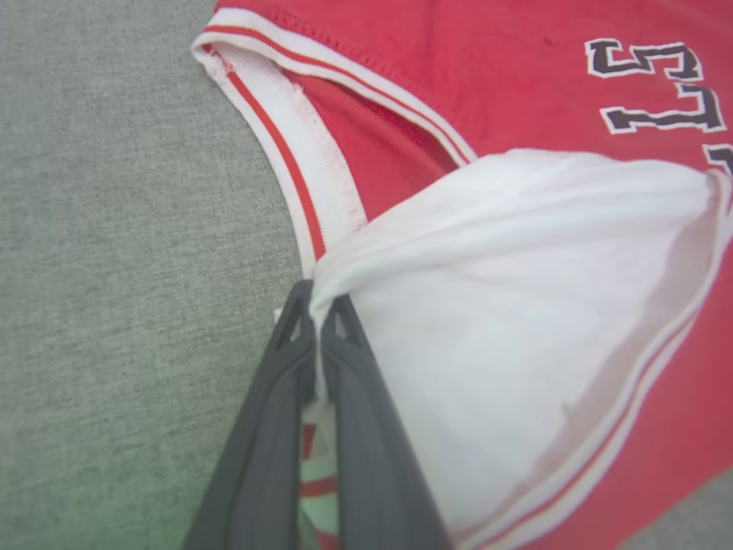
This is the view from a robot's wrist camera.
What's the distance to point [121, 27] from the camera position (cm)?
14.2 cm
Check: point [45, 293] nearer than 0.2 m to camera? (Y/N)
Y
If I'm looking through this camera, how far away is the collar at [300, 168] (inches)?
4.9 in
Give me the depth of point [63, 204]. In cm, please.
10.9 cm
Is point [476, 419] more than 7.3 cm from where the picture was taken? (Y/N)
Y
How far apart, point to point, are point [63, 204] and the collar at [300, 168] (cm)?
7.7 cm
